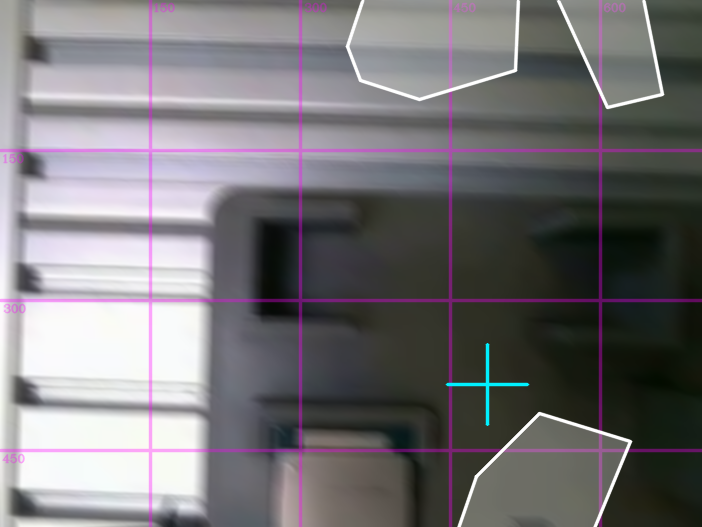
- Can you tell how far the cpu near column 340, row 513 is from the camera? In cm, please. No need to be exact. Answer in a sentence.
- It's roughly 22 centimeters from the lens.
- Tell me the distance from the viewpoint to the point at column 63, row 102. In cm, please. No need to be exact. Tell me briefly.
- Maybe 25 centimeters.
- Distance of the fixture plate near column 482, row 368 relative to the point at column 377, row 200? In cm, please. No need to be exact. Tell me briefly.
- roughly 7 centimeters
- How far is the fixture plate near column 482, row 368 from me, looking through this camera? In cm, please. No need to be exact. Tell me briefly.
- Maybe 24 centimeters.
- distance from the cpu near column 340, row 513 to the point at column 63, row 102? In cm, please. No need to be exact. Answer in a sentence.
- They're about 17 centimeters apart.
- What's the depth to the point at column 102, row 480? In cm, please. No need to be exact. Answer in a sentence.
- That's 24 centimeters.
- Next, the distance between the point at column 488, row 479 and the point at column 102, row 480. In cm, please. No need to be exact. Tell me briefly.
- Somewhere around 13 centimeters.
